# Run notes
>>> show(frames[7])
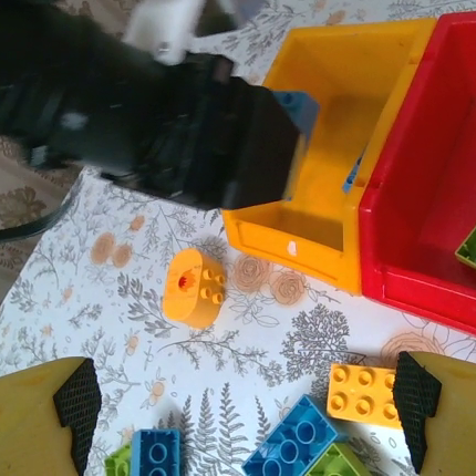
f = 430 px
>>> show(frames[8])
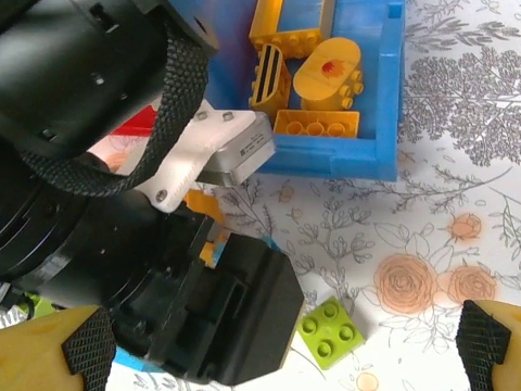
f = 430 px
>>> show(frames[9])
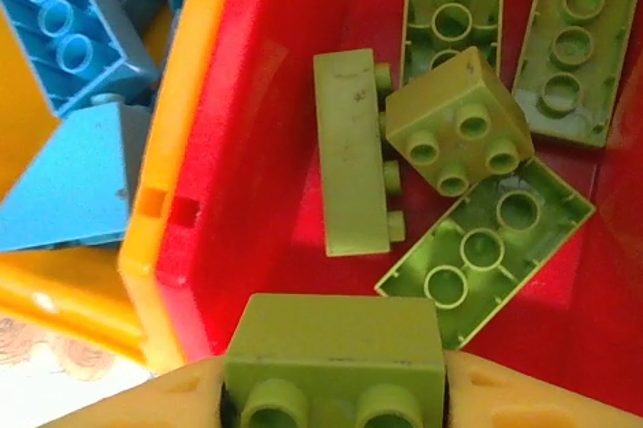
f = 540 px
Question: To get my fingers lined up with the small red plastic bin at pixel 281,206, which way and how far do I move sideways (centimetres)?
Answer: Centering the tool tip on the small red plastic bin at pixel 281,206 calls for a sideways translation of 1.5 centimeters left.

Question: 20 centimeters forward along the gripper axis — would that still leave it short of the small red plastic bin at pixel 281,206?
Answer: no

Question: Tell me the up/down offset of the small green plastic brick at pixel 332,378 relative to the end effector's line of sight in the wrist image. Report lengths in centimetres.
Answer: For the arm to point straight at the small green plastic brick at pixel 332,378, its up/down shift in the gripper's own frame is 1.5 centimeters up.

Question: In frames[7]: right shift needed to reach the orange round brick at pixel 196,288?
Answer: no

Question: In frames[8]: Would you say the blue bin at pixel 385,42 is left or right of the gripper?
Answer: The lateral correction needed for the blue bin at pixel 385,42 is to the right.

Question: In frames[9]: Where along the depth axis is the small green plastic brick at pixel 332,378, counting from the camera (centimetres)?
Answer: The image puts the small green plastic brick at pixel 332,378 at a depth of 7.5 centimeters.

